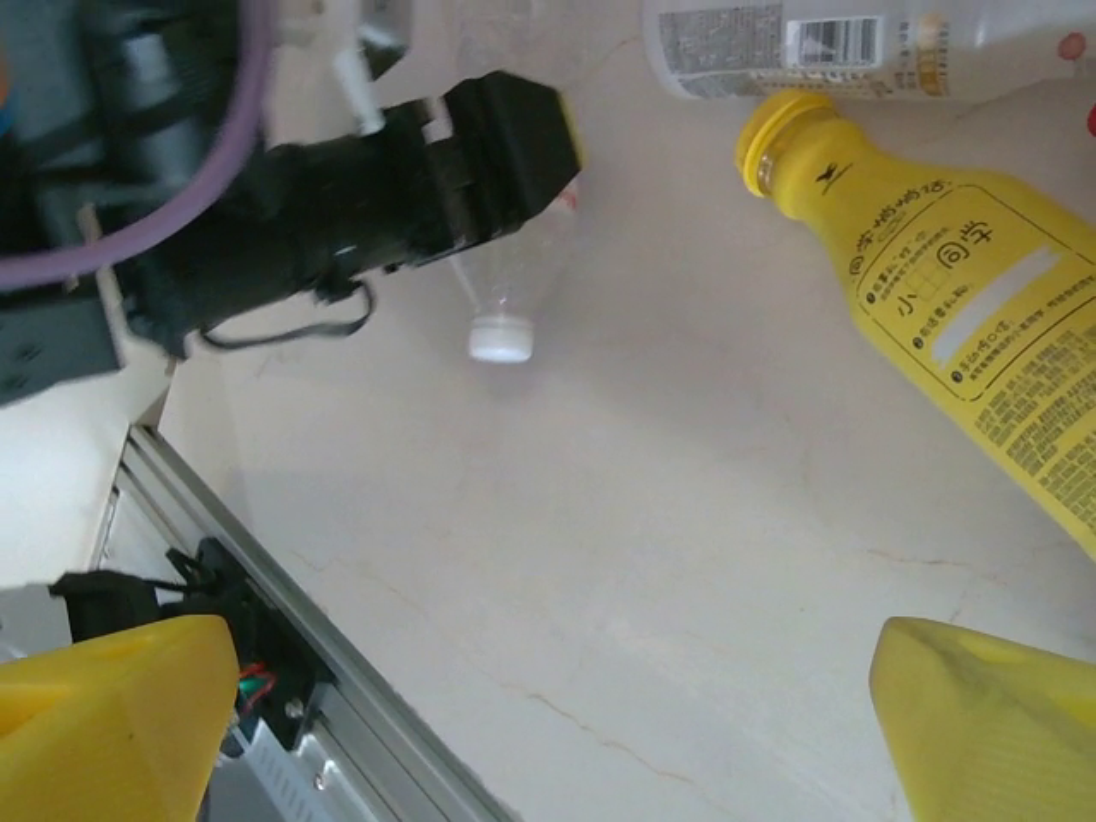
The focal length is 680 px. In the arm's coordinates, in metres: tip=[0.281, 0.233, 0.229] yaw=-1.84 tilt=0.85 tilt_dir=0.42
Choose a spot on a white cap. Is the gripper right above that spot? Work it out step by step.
White cap: pixel (500, 341)
Going straight down, the gripper lands at: (873, 564)
Gap right in the image ≈ -0.167 m
Gap up in the image ≈ 0.109 m
Image right, in the arm's axes = (cos(yaw), sin(yaw)) = (cos(-1.84), sin(-1.84)) = (-0.266, -0.964)
Image up, in the arm's axes = (-sin(yaw), cos(yaw)) = (0.964, -0.266)
Move = gap right × image right + gap up × image up = -0.167 × (-0.266, -0.964) + 0.109 × (0.964, -0.266) = (0.149, 0.132) m
Goal = tip + move = (0.281, 0.233) + (0.149, 0.132) = (0.430, 0.365) m
Distance to move = √(0.149² + 0.132²) = 0.199 m
Lined up (within 0.02 m)? 0.199 ≥ 0.02, so no
